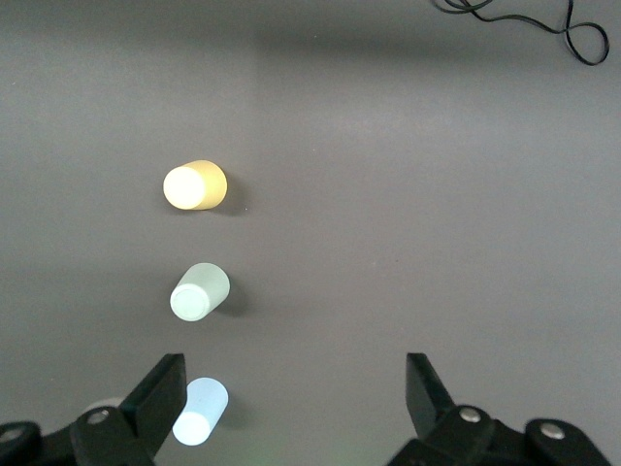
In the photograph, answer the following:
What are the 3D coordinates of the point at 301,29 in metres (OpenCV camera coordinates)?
(-0.017, -0.299, 0.545)

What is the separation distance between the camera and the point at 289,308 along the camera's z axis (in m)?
0.622

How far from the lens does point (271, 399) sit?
25.67 inches

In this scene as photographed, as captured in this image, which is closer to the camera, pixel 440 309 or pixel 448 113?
pixel 448 113

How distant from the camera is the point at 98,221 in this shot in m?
0.592

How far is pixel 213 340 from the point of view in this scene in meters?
0.631

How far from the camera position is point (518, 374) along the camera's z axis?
64.9 centimetres

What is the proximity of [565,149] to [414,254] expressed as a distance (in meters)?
0.284

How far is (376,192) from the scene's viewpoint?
589 mm

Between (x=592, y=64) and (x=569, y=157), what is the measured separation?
0.138 meters

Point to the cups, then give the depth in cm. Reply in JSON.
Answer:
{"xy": [199, 292], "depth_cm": 52.2}

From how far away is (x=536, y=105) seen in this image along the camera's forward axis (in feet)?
1.863

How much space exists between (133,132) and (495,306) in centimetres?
64.4

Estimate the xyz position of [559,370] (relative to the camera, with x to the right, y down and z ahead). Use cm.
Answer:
(43.0, 23.7, 64.8)

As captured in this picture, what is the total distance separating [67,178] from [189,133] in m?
0.206

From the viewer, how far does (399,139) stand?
575 mm

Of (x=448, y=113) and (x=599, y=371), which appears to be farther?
(x=599, y=371)

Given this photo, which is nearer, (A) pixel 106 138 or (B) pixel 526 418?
(A) pixel 106 138
